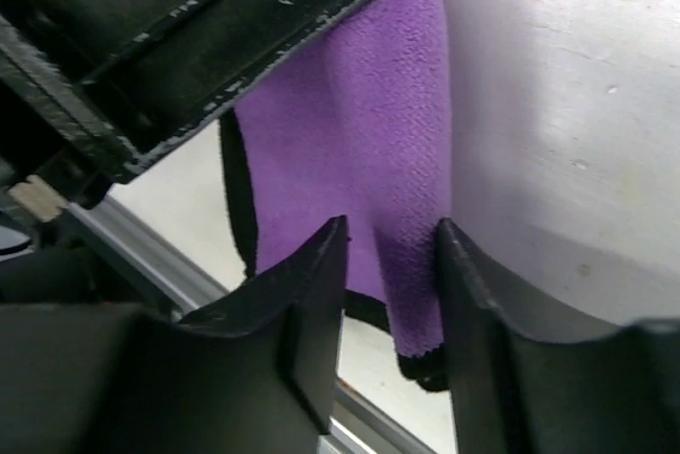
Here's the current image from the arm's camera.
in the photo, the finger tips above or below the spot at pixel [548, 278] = above
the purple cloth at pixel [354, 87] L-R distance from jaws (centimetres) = left 1.0
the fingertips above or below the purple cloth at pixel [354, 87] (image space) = below
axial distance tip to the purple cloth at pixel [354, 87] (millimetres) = 23
